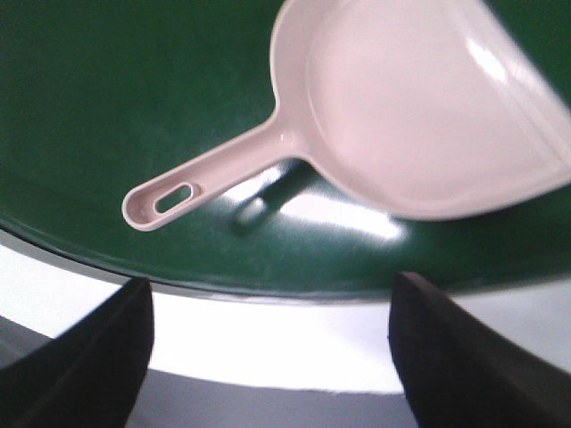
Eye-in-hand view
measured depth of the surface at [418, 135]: 33.4 centimetres
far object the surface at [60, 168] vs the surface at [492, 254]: The surface at [60, 168]
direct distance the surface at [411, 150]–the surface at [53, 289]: 32.0 centimetres
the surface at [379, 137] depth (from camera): 34.3 centimetres
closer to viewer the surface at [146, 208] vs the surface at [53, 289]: The surface at [146, 208]
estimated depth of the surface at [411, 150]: 33.5 centimetres
